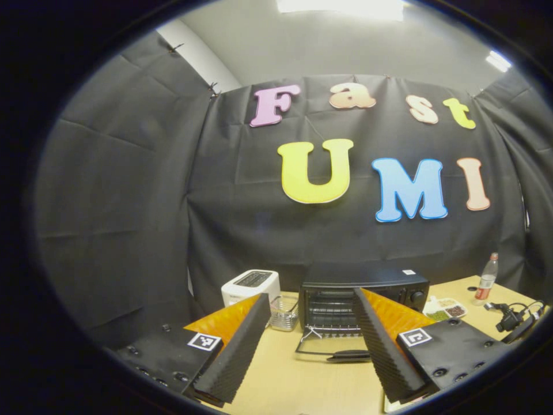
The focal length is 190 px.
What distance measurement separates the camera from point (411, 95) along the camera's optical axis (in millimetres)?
689

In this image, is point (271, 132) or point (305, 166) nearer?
point (305, 166)

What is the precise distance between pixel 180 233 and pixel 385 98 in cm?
140.4

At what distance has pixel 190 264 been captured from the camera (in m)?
0.959

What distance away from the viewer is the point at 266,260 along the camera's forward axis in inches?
32.70

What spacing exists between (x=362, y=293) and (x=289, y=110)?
1.082 meters

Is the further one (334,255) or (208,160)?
(208,160)

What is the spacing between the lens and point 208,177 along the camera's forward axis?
3.170ft

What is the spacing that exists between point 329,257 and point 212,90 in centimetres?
163.8

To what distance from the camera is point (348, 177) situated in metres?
0.750

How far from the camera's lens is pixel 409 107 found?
68.9 centimetres

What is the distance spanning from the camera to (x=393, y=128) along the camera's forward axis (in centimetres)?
71.6

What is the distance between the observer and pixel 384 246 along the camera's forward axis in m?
0.661

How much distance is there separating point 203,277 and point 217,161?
0.740 metres

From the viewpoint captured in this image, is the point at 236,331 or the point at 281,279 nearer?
the point at 236,331

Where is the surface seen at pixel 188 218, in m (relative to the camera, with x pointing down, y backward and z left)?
(0.063, -0.931, 0.485)

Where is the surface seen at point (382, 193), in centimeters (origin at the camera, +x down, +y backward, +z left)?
(-6.9, -69.6, -45.0)

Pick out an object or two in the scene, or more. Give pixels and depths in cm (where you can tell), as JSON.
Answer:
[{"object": "white toaster", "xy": [250, 286], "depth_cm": 50.8}, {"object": "small wire basket", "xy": [284, 313]}, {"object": "plastic bottle", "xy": [485, 280]}]
